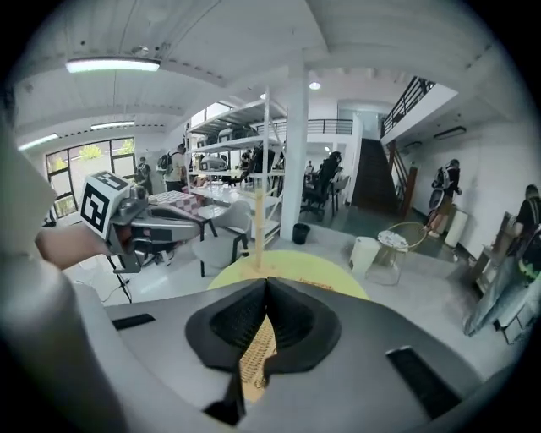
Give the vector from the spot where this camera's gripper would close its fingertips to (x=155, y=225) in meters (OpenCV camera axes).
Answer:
(-0.168, -0.035, 0.050)

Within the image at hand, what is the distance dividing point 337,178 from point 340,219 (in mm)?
768

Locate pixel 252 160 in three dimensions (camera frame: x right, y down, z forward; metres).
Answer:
(-0.194, -0.611, 1.386)

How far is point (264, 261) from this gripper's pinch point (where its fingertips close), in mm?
491

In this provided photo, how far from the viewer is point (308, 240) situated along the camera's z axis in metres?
2.04

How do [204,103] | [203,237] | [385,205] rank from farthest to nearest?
1. [385,205]
2. [204,103]
3. [203,237]

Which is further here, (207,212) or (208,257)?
(207,212)

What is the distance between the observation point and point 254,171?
4.820 feet

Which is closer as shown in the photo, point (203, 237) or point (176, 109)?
point (203, 237)

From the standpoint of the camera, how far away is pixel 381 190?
3066mm

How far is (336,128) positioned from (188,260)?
7.81 m

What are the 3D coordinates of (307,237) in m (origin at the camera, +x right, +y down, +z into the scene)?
(0.626, 0.387, 2.038)

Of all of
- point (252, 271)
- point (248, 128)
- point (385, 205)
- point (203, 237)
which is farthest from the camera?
point (385, 205)

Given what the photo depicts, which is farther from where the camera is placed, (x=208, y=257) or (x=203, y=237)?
(x=203, y=237)

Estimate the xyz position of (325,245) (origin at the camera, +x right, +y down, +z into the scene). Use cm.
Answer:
(89.5, 51.3, 192.3)

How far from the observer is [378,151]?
406.9cm

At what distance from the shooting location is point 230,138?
1718 millimetres

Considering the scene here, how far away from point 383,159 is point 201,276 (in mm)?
6392

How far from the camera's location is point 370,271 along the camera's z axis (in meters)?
1.38

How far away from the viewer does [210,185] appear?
9.043 ft

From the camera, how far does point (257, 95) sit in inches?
208.55

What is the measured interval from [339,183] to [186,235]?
250.0cm

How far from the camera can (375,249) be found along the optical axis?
1205 millimetres

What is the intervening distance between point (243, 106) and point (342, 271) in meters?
1.88

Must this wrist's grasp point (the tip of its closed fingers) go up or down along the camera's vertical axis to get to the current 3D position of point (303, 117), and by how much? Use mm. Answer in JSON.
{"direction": "up", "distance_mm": 1338}

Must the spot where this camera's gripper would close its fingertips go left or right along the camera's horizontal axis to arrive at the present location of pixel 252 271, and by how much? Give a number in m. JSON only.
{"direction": "left", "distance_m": 0.063}

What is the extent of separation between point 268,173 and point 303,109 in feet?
3.33
